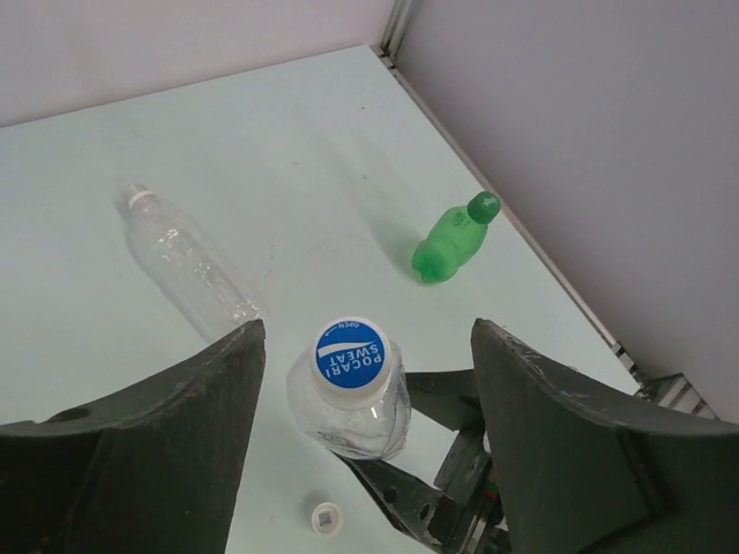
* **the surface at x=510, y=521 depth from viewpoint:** 0.109 meters
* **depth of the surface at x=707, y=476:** 0.050 meters
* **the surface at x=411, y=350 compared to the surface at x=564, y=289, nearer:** The surface at x=411, y=350
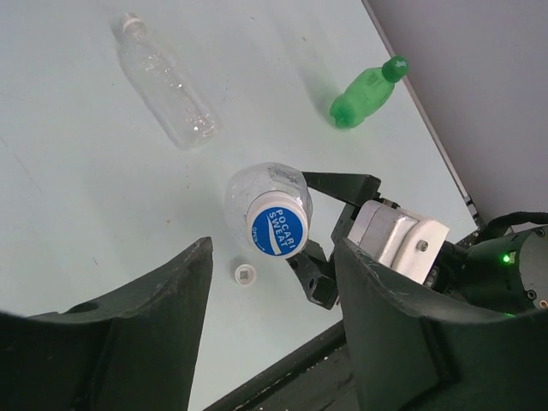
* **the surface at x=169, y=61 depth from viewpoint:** 0.518 meters
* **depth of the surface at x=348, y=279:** 0.122 meters
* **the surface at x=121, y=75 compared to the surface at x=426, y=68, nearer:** The surface at x=121, y=75
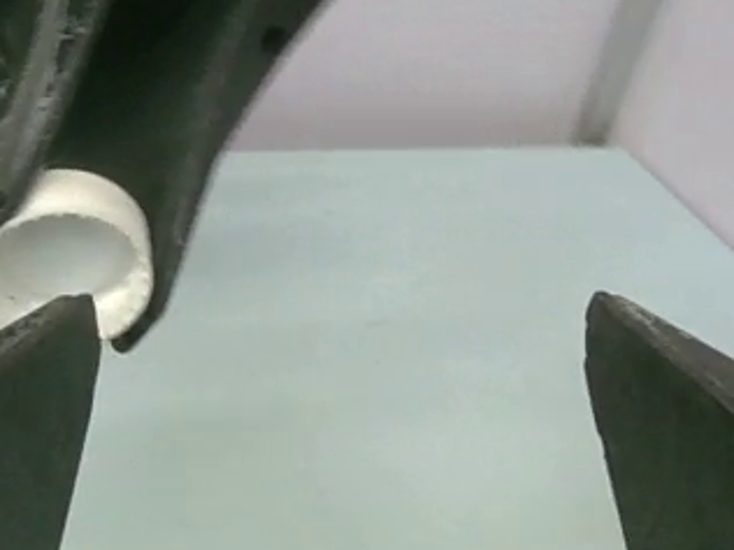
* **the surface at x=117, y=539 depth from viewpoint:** 0.486 meters
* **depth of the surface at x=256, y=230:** 0.737 meters
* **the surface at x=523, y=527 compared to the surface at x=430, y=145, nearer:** The surface at x=523, y=527
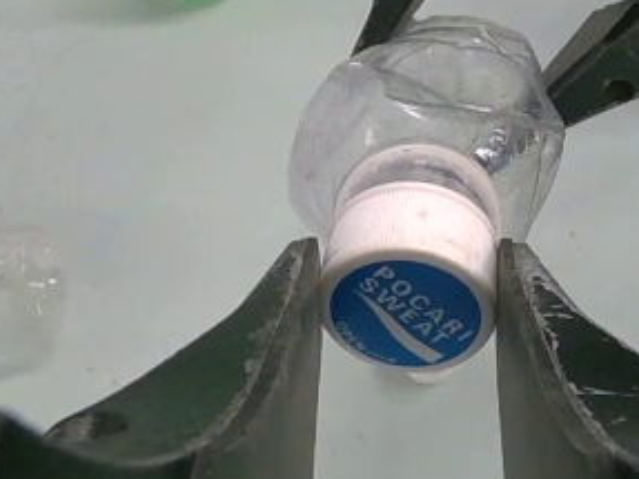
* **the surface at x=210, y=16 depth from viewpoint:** 0.598 meters
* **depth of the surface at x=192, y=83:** 0.570 meters
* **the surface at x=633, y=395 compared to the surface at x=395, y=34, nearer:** The surface at x=633, y=395
